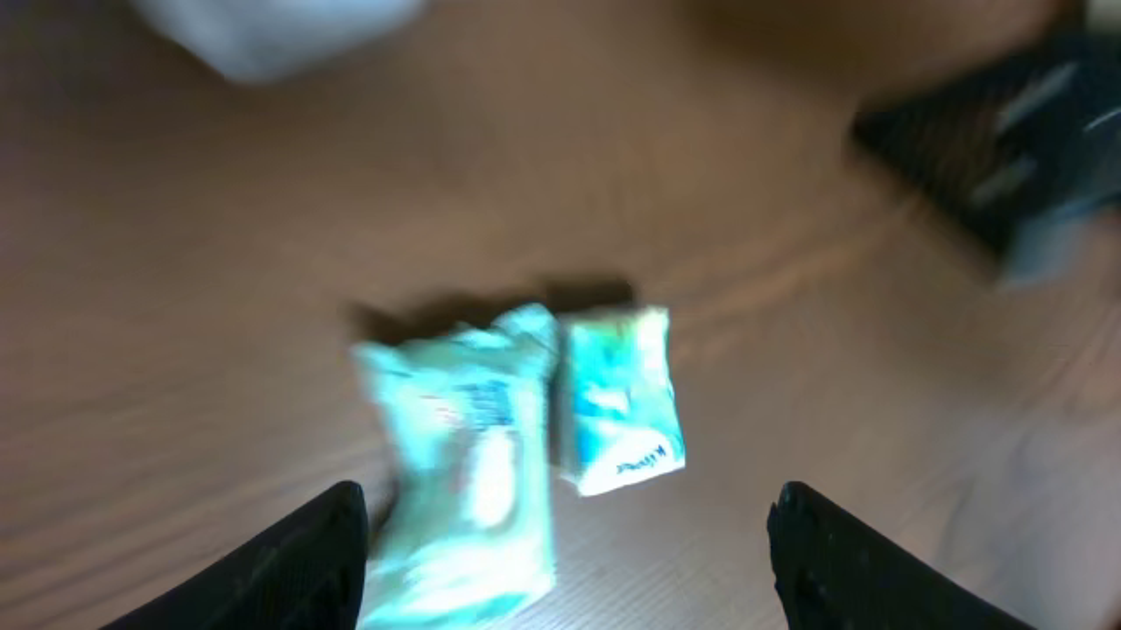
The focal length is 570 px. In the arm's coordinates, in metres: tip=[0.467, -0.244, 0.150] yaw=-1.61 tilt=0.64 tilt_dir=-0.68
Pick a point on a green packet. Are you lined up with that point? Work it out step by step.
Green packet: at (620, 440)
Going straight down, the gripper lands at: (425, 420)
Offset right in the picture ≈ 0.077 m
Offset up in the picture ≈ -0.011 m
Picture right, in the arm's axes = (cos(yaw), sin(yaw)) = (cos(-1.61), sin(-1.61)) = (-0.039, -0.999)
Picture up, in the arm's axes = (-sin(yaw), cos(yaw)) = (0.999, -0.039)
Move = offset right × picture right + offset up × picture up = 0.077 × (-0.039, -0.999) + (-0.011) × (0.999, -0.039) = (-0.014, -0.076) m
Target = tip + move = (0.467, -0.244) + (-0.014, -0.076) = (0.453, -0.320) m
Distance to move = √((-0.014)² + (-0.076)²) = 0.077 m
Lined up (within 0.02 m)? 0.077 ≥ 0.02, so no
